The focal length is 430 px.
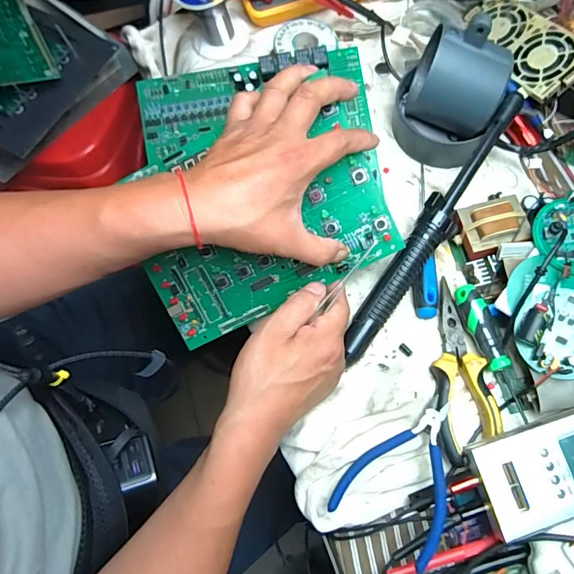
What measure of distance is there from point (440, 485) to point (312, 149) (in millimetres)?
266

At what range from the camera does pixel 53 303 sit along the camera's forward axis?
1.859 ft

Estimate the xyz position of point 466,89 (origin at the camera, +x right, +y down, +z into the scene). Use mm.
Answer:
(163, -178, 381)

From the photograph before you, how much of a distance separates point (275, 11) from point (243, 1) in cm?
3.6

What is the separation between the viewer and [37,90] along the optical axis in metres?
0.684

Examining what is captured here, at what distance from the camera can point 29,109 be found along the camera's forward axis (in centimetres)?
68.4

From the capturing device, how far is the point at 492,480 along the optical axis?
0.980 feet

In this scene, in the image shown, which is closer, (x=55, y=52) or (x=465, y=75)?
(x=465, y=75)

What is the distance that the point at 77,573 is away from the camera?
35.5 cm

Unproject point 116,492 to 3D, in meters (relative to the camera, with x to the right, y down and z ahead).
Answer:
(-0.138, 0.170, 0.368)

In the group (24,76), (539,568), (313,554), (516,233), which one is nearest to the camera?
(539,568)

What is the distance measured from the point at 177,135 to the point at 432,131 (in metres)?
0.256

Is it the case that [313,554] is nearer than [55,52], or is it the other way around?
[55,52]

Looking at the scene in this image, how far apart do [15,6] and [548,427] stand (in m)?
0.870

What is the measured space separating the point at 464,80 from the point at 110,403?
0.442 meters

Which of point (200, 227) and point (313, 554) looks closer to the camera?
point (200, 227)

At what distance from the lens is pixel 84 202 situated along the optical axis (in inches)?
12.01

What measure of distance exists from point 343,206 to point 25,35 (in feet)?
1.938

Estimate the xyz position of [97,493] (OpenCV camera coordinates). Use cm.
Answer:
(-15.0, 16.6, 36.2)

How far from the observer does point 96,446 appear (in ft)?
1.219

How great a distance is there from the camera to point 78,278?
0.322 m

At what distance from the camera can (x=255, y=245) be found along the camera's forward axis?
32.2 centimetres

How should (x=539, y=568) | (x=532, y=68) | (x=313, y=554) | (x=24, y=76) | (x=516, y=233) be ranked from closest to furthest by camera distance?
(x=539, y=568), (x=516, y=233), (x=532, y=68), (x=24, y=76), (x=313, y=554)
